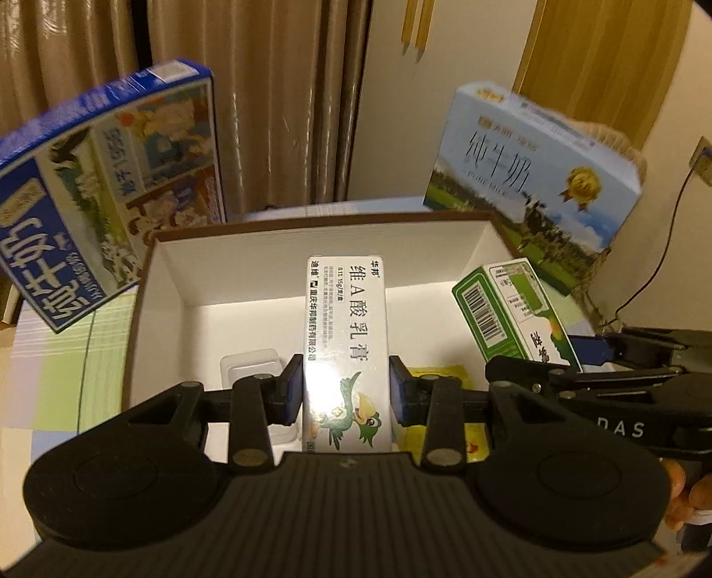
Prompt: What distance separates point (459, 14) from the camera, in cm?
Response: 47.0

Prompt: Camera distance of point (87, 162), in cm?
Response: 21.7

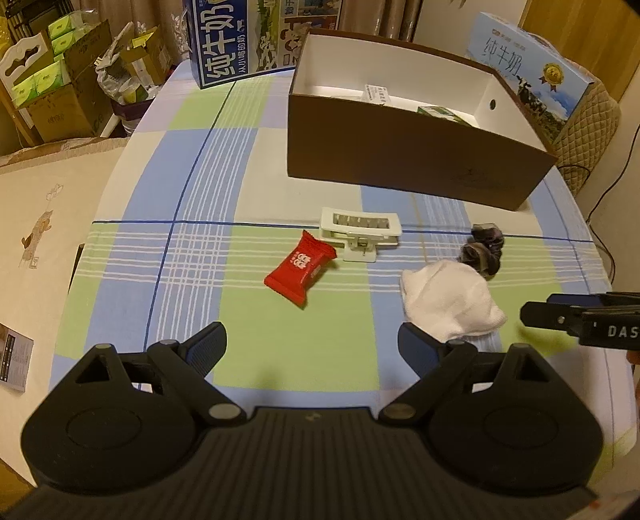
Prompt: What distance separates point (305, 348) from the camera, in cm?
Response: 26.0

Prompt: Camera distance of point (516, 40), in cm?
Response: 37.1

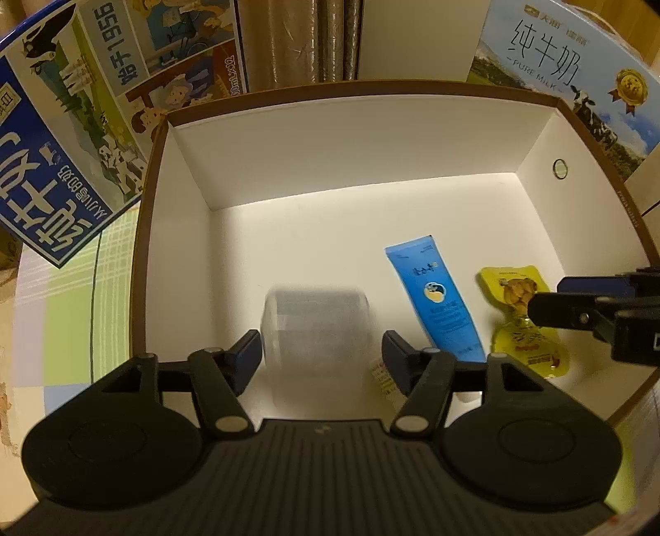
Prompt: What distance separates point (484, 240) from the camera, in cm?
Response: 25.9

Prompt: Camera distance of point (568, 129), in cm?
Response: 19.7

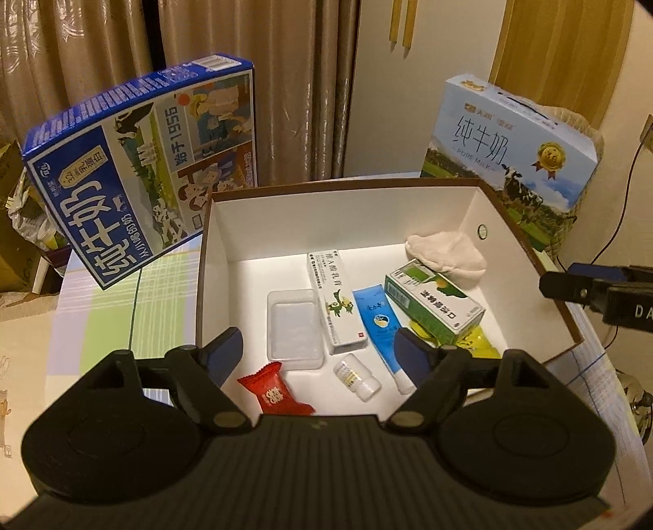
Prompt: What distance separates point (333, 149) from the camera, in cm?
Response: 139.1

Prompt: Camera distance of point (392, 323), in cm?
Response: 33.9

